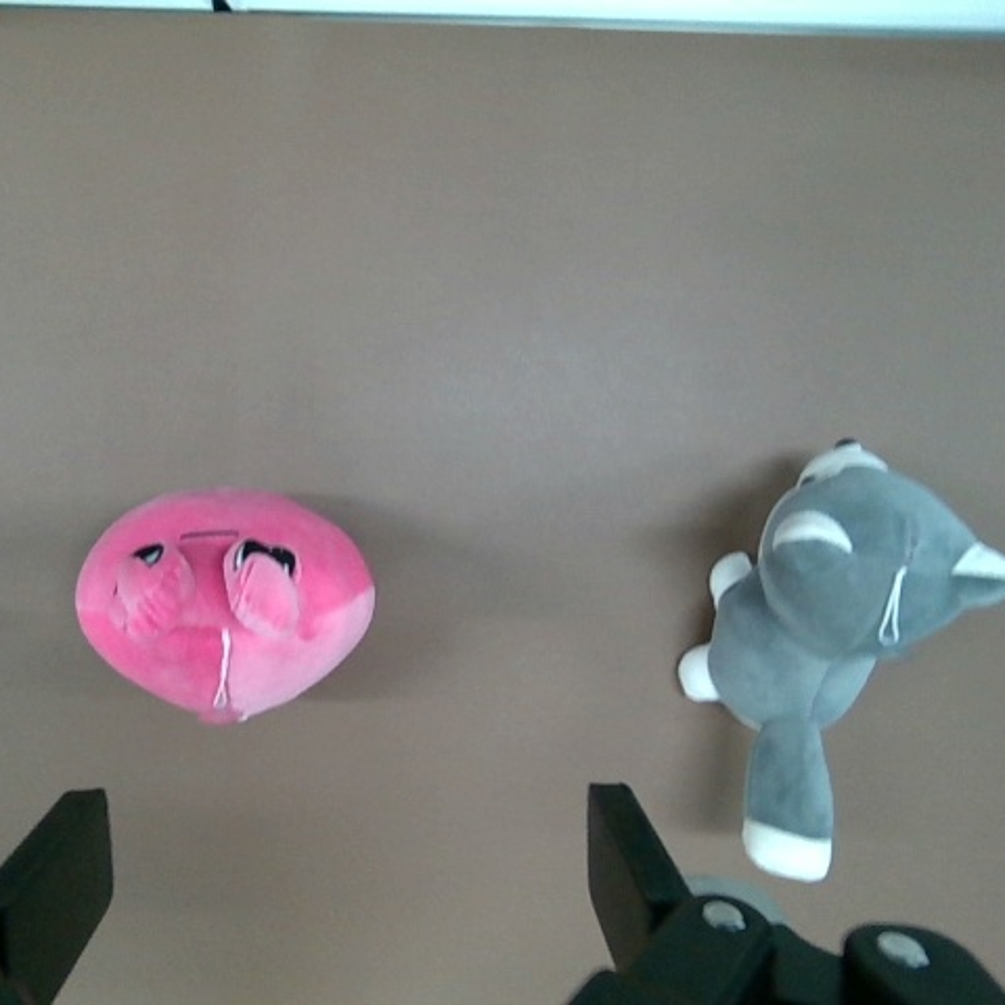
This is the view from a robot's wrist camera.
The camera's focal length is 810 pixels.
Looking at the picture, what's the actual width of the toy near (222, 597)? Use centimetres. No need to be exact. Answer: 15 cm
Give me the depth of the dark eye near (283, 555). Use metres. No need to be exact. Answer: 0.45 m
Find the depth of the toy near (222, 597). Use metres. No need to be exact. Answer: 0.46 m
